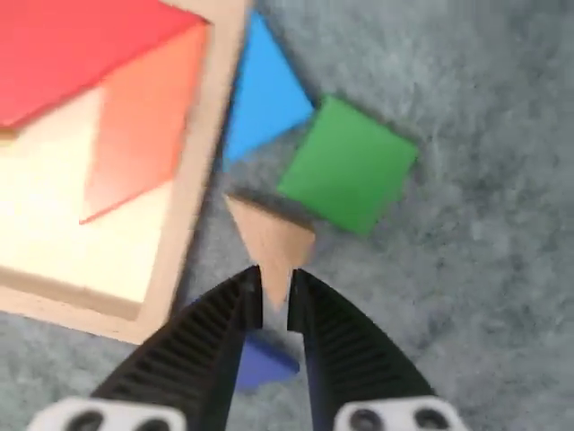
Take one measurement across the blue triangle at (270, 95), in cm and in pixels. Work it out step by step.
Real span ≈ 2.4 cm
Endpoints: (236, 89), (312, 104)
Span in the image = √((312 - 236)² + (104 - 89)²) = 77 px
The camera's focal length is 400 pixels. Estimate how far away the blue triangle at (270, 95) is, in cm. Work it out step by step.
Distance from the camera = focal length · real span / span in the image = 400 · 2.4 / 77 = 12.5 cm
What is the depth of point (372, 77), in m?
0.135
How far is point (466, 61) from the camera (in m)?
0.135
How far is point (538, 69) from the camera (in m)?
0.138
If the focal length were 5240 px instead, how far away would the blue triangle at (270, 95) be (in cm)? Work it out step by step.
Distance from the camera = focal length · real span / span in the image = 5240 · 2.4 / 77 = 163.3 cm
